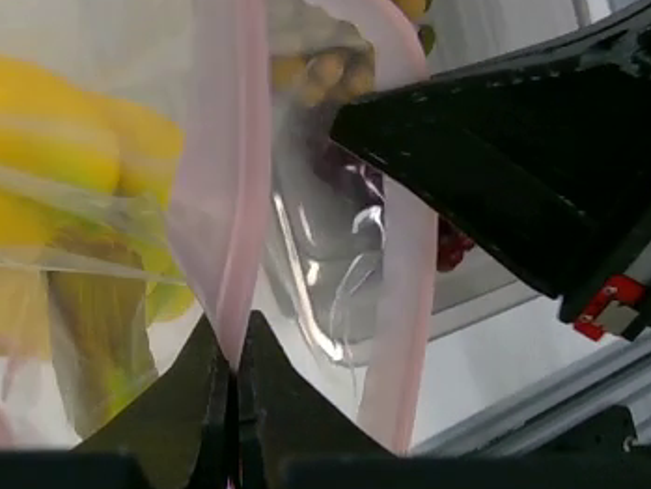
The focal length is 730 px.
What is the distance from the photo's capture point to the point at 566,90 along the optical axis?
0.607 ft

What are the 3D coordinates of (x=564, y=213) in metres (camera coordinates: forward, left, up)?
(0.196, -0.062, 0.008)

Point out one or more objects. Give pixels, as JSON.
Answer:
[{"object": "zipper", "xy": [243, 152]}]

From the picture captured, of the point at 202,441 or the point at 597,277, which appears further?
the point at 597,277

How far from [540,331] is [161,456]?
0.622m

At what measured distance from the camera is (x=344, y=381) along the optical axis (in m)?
0.553

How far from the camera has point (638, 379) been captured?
0.719m

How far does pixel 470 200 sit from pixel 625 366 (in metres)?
0.580

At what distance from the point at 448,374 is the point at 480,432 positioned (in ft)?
0.194

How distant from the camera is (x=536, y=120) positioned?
0.191 metres

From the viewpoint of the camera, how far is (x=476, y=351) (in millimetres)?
622

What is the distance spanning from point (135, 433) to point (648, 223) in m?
0.133

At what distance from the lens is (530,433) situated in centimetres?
64.4

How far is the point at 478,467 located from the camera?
0.034 m

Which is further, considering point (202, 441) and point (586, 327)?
point (586, 327)

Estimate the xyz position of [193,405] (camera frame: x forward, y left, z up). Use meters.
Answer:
(0.092, 0.017, -0.021)

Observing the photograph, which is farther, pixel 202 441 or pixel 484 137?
pixel 484 137

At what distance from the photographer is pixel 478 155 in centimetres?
20.1
